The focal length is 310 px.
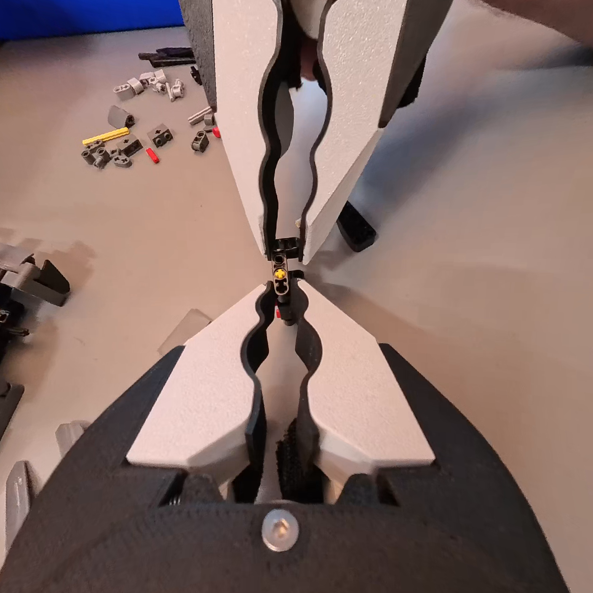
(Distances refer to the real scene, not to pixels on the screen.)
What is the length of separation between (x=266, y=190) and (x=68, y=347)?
0.510ft

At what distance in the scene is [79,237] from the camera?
0.715 ft

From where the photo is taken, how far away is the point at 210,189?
0.740 ft

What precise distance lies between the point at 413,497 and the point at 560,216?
205 mm

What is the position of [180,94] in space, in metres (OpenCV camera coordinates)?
(-0.100, -0.171, 0.270)

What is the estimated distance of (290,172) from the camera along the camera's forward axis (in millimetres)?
225

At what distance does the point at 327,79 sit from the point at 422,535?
0.442 ft

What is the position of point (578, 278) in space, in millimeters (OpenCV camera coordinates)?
(149, -9, 172)

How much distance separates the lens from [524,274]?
0.577 feet

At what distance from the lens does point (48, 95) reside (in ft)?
0.979

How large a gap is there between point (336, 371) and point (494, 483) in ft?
0.132

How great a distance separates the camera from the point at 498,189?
202mm

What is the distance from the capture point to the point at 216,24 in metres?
0.115

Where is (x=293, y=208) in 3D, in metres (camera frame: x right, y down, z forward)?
(-0.003, -0.058, 0.210)

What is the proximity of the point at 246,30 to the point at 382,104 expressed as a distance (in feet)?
0.179

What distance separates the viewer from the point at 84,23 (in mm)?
328

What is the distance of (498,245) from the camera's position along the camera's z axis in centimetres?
18.5
